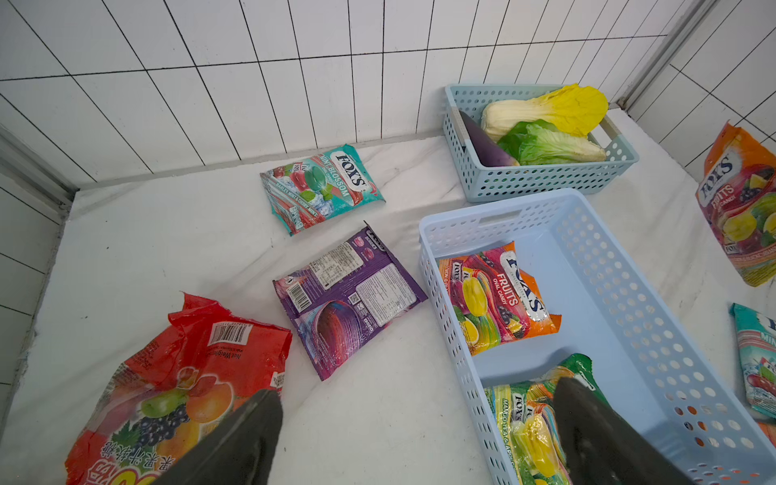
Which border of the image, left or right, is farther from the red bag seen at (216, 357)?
right

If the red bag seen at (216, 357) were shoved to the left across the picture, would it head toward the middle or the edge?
the edge

